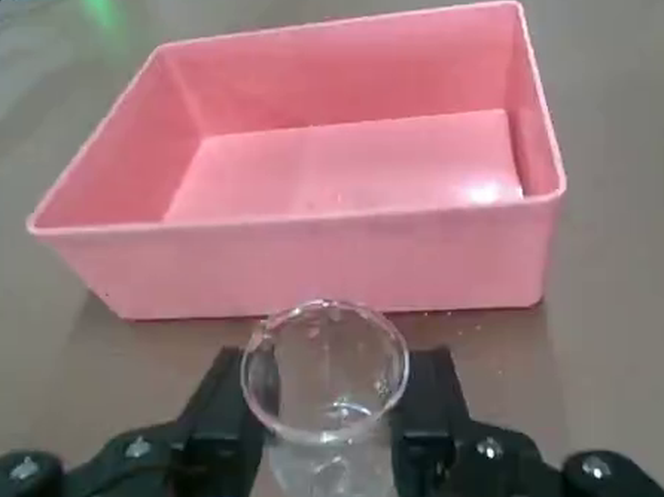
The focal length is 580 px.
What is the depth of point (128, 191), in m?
0.446
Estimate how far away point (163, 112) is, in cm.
50.7
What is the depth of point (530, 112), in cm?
39.9
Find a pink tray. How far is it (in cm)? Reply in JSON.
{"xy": [338, 255], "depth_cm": 33.7}
